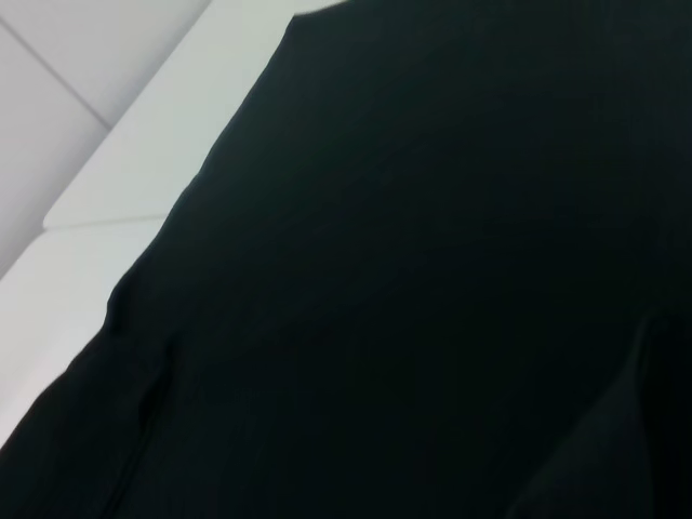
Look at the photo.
does point (56, 76) sit further than 100 centimetres away from the lens No
From the camera's point of view, is point (597, 105) or point (69, 145) farther away? Point (69, 145)
From where this photo was taken, how far away is point (85, 456)? Roughly 42.4 centimetres
How far is point (296, 397) from me, looking through this camera? Roughly 35.8 centimetres
Let me check the distance from point (597, 105) to point (56, 76). Roughly 70.0 centimetres
